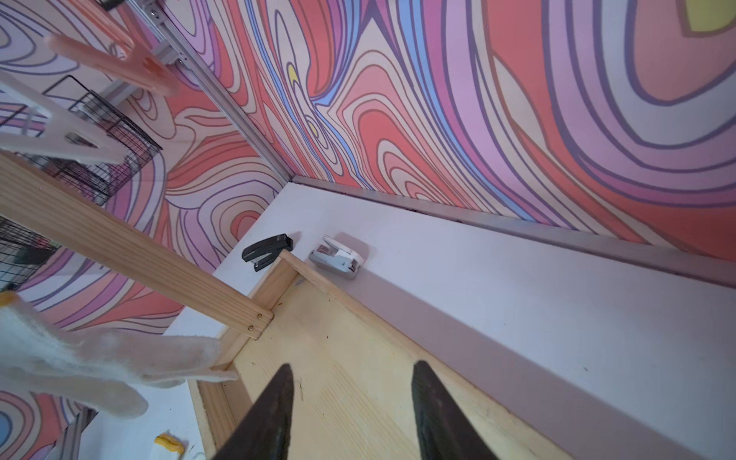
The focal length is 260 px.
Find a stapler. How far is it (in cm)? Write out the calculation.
Pixel: (266, 250)
Endpoints: (247, 261), (290, 238)
Span in pixels = √((290 − 247)² + (261 − 238)²) = 49 px
Real span ≈ 10.0 cm
Depth = focal length × real span ÷ span in pixels = 260 × 10.0 ÷ 49 = 53.1 cm
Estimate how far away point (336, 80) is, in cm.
38.9
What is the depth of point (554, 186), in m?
0.286
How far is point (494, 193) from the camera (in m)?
0.349
